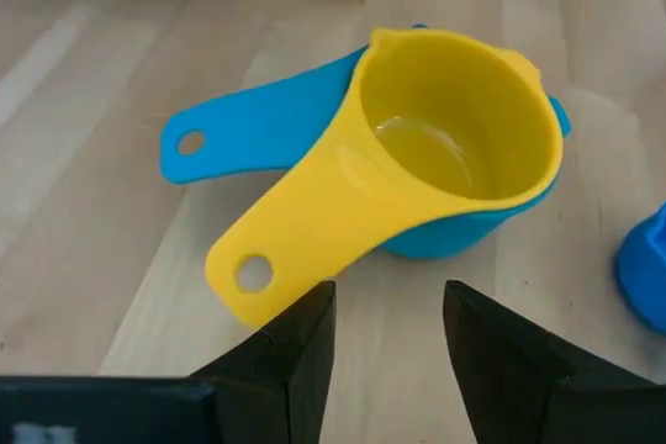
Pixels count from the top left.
Want the yellow measuring cup at pixel x=433, y=147 farther from the image centre? Push it from which side, left or right? -> left
If this image were projected onto a thin translucent screen, which side of the yellow measuring cup at pixel x=433, y=147 would the light blue cup at pixel x=273, y=123 seem to be on, left or right, to someone standing beside the projector? -> left
